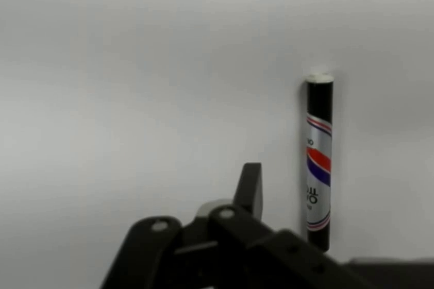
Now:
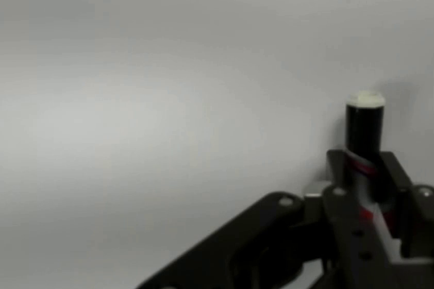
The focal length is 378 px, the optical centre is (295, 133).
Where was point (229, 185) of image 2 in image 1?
[149, 145]
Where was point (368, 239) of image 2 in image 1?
on the gripper
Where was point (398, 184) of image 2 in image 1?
on the gripper
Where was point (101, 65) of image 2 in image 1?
[38, 37]
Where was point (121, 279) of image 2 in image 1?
[49, 221]
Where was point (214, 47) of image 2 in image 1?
[142, 33]
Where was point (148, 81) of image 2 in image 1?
[82, 55]
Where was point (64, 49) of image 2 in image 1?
[2, 19]
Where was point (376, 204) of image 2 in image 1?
moved
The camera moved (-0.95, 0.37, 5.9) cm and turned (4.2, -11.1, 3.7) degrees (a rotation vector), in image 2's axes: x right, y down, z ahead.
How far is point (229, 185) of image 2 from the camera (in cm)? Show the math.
In image 1: (149, 145)
Lens distortion: small
Without the rotation = (149, 145) rotated by (-4.2, 11.1, -3.7) degrees = (230, 178)
Shift in y = 178 − 185 = -7 px, too small to triangulate
Depth ≈ 19.4 cm
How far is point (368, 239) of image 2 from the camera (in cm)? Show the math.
In image 1: it moves with the camera, so can't triangulate
Depth ≈ 9.6 cm
